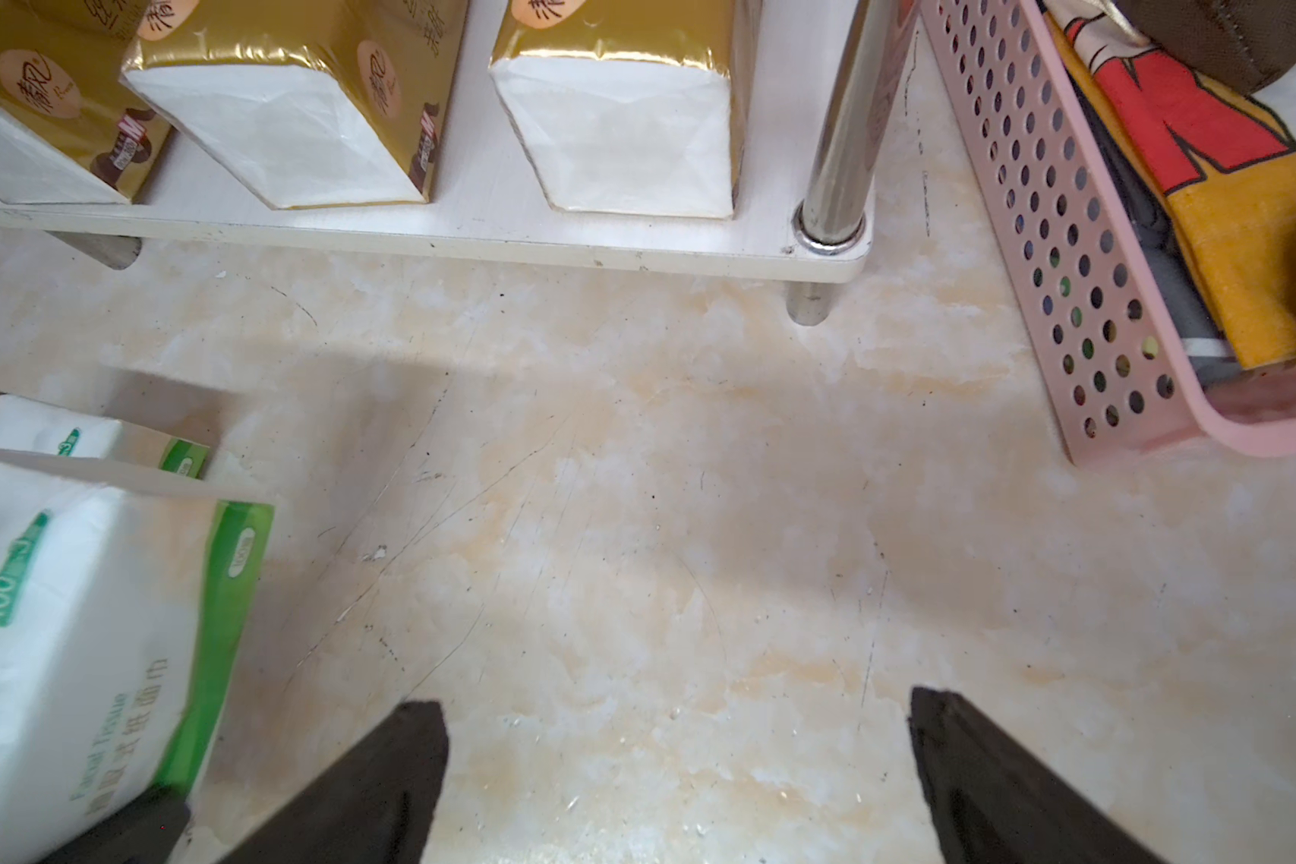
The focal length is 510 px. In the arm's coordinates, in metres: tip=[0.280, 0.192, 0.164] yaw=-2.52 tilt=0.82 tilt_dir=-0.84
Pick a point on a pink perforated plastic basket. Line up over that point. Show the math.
Pink perforated plastic basket: at (1133, 406)
Spot straight below the gripper: (713, 686)
Offset right in the picture ≈ 0.174 m
Offset up in the picture ≈ 0.103 m
Picture right, in the arm's axes = (cos(yaw), sin(yaw)) = (cos(-2.52), sin(-2.52)) = (-0.813, -0.582)
Picture up, in the arm's axes = (-sin(yaw), cos(yaw)) = (0.582, -0.813)
Move = offset right · picture right + offset up · picture up = 0.174 · (-0.813, -0.582) + 0.103 · (0.582, -0.813) = (-0.082, -0.185) m
New position = tip + move = (0.280, 0.192) + (-0.082, -0.185) = (0.198, 0.007) m
Distance to move = √((-0.082)² + (-0.185)²) = 0.202 m
Lined up before the move (within 0.02 m)? 0.202 ≥ 0.02, so no
